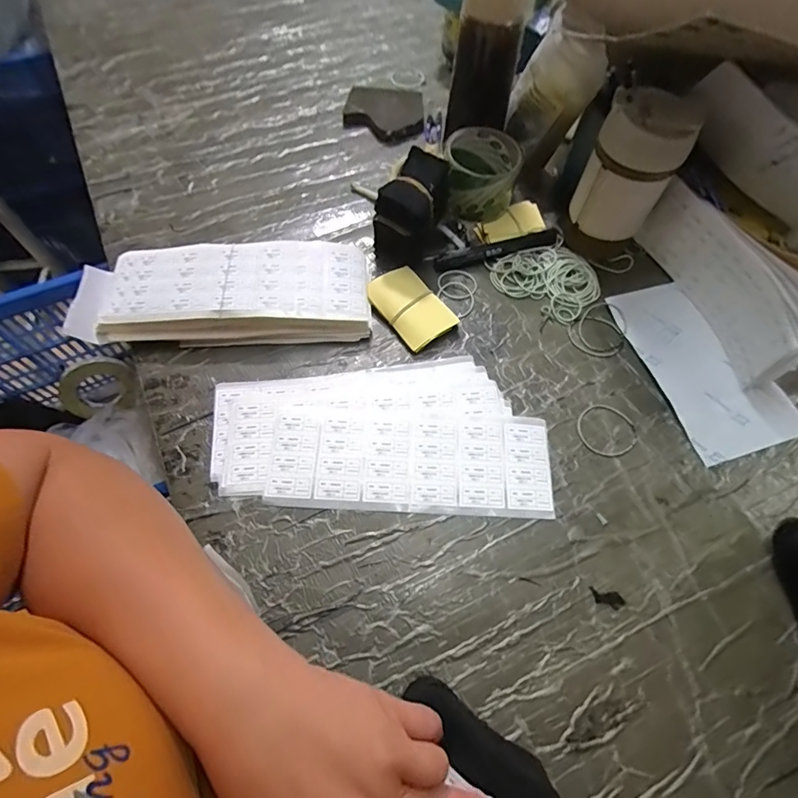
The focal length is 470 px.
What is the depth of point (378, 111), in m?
0.644
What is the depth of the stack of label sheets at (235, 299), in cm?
49.2
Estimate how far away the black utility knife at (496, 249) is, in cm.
53.5
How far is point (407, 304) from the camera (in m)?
0.494
